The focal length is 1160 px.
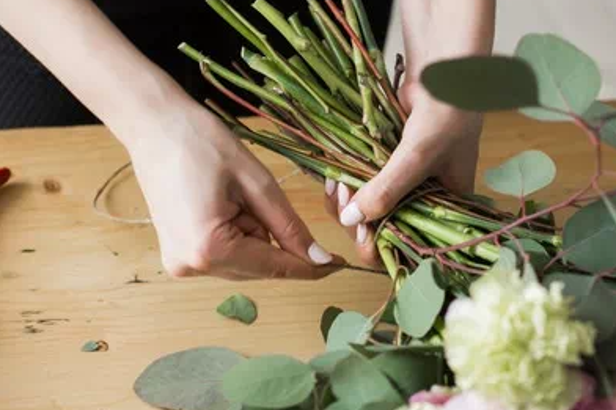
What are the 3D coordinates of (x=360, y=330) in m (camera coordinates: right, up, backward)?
(0.04, -0.09, -0.84)

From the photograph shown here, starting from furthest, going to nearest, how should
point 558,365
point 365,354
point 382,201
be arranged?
point 382,201 > point 365,354 > point 558,365

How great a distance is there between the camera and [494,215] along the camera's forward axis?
3.11 ft

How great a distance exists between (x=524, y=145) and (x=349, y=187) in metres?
0.26

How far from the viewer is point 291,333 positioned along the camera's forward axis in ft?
3.26

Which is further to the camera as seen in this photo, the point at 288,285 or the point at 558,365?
the point at 288,285

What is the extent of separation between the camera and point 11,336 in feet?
3.19

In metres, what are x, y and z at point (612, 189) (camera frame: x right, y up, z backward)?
(0.22, 0.01, -0.82)

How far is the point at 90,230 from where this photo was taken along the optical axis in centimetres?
106

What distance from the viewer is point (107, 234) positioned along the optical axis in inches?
41.7

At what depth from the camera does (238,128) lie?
108 cm

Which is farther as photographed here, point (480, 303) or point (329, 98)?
point (329, 98)

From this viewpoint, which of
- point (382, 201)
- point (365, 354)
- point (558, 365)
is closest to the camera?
point (558, 365)

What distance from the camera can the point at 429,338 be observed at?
820 mm

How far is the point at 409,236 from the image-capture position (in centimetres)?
95

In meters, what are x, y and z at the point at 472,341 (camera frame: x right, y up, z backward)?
(0.09, -0.07, -0.62)

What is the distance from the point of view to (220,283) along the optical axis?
40.6 inches

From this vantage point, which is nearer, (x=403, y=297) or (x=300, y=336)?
(x=403, y=297)

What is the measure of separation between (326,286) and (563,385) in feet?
1.44

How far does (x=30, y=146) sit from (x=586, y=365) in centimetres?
66

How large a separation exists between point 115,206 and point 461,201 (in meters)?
0.33

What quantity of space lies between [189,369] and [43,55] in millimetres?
291

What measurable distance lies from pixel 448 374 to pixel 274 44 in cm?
59
